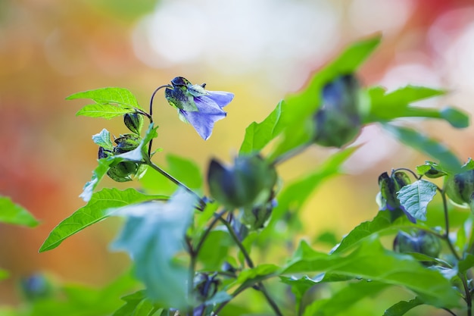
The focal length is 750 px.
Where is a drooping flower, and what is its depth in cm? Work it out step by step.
Pixel: (198, 104)
Opposite edges: (166, 88), (222, 118)
Apparent span = √((222 - 166)² + (118 - 88)²) = 64 px
Real span ≈ 3.0 cm
Depth = focal length × real span / apparent span = 750 × 3.0 / 64 = 35.2 cm
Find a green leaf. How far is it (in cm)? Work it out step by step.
Pixel: (378, 270)
Opposite edges: (296, 252), (456, 292)
Apparent span = √((456 - 296)² + (292 - 252)²) = 165 px
Real span ≈ 6.7 cm
Depth = focal length × real span / apparent span = 750 × 6.7 / 165 = 30.5 cm
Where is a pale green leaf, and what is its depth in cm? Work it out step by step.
Pixel: (94, 214)
Opposite edges: (39, 248), (162, 195)
Apparent span = √((162 - 39)² + (248 - 195)²) = 134 px
Real span ≈ 6.2 cm
Depth = focal length × real span / apparent span = 750 × 6.2 / 134 = 34.7 cm
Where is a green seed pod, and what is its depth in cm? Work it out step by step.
Pixel: (241, 182)
Opposite edges: (209, 185), (275, 179)
Apparent span = √((275 - 209)² + (185 - 179)²) = 66 px
Real span ≈ 2.5 cm
Depth = focal length × real span / apparent span = 750 × 2.5 / 66 = 28.4 cm
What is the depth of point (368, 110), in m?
0.284
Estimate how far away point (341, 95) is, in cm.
27.7
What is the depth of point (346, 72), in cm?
28.1
